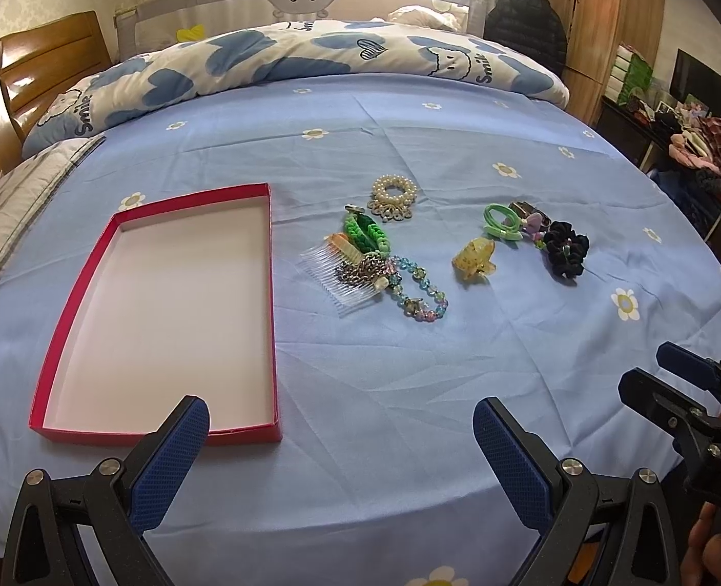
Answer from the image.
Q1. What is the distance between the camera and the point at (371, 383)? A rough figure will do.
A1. 21 cm

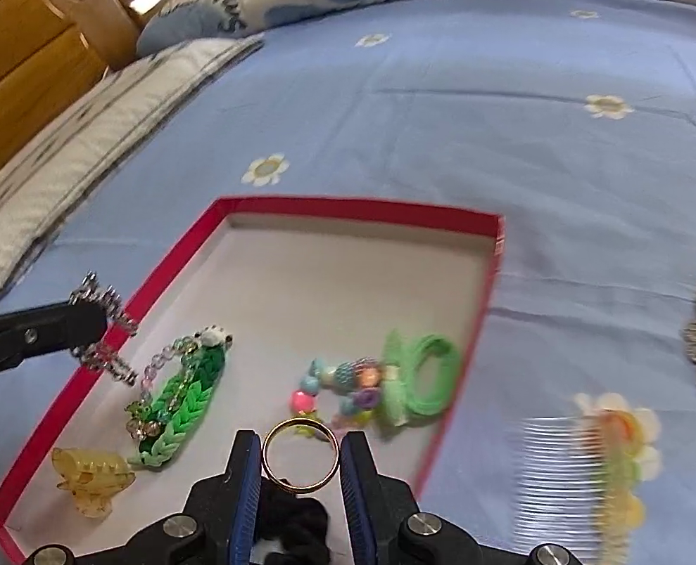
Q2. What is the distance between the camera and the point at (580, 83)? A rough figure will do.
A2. 35 cm

